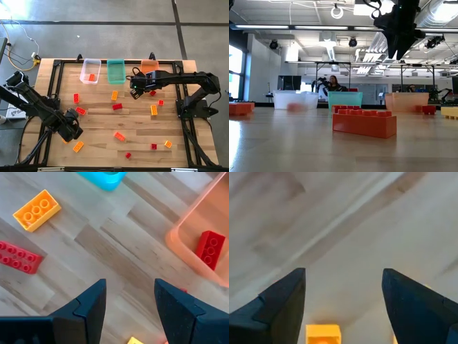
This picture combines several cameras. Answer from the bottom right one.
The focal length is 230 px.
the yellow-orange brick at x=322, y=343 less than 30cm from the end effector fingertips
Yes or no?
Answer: Yes.
